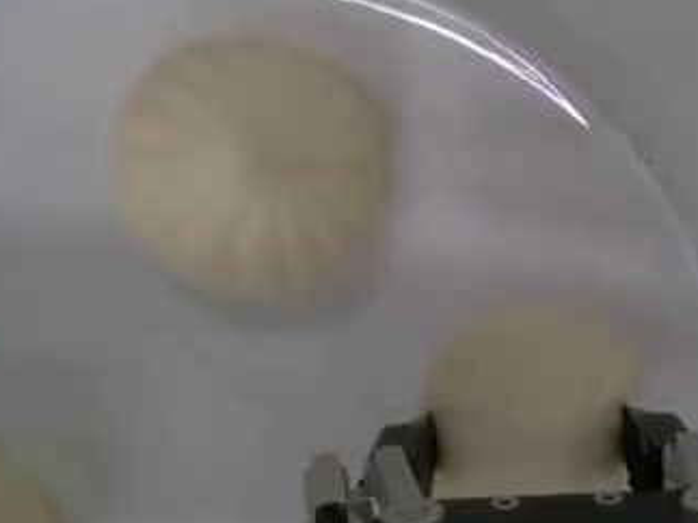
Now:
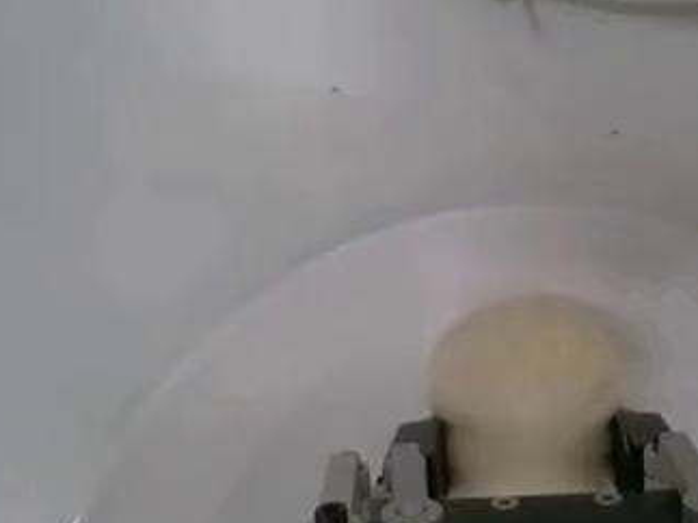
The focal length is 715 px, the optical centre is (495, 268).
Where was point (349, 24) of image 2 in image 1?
out of view
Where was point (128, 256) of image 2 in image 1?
out of view
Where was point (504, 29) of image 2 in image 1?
out of view
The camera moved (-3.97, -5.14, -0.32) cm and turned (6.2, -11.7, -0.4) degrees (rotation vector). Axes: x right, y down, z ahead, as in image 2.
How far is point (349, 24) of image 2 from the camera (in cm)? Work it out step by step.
Same point in image 1: out of view, so can't triangulate
Estimated depth ≈ 28.5 cm
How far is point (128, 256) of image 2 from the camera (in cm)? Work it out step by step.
Same point in image 1: out of view, so can't triangulate
Estimated depth ≈ 26.3 cm
